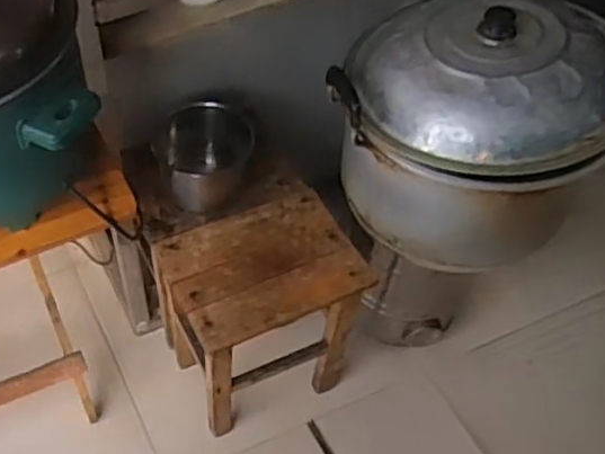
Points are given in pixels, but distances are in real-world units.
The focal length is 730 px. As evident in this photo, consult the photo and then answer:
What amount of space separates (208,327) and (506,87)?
558mm

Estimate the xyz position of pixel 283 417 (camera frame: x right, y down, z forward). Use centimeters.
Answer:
(-4.0, 39.2, 149.8)

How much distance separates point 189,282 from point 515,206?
0.511 m

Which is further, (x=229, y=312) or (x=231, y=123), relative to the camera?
(x=231, y=123)

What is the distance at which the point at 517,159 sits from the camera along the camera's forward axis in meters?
1.110

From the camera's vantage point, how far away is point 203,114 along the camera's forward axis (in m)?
1.324

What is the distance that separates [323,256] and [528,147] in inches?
14.14

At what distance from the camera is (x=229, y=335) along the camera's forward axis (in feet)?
3.819

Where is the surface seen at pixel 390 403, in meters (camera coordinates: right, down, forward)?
(0.199, 0.411, 1.729)

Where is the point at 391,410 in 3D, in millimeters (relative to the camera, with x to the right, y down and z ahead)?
(202, 426, 1726)

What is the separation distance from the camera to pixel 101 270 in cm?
166.7

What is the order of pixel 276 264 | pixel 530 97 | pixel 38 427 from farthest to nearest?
pixel 38 427 → pixel 276 264 → pixel 530 97

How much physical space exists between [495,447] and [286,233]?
2.263ft

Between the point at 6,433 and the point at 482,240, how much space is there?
0.979 meters

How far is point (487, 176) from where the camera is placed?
1.130 m

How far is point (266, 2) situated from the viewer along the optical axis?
1.211 m

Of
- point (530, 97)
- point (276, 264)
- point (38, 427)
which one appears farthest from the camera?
point (38, 427)

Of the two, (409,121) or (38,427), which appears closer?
(409,121)

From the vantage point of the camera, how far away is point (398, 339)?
5.256ft

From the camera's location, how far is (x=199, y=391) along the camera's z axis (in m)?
1.489

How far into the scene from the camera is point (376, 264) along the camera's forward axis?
1.510 metres

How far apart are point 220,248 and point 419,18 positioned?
1.582 feet

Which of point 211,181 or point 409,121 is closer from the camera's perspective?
point 409,121
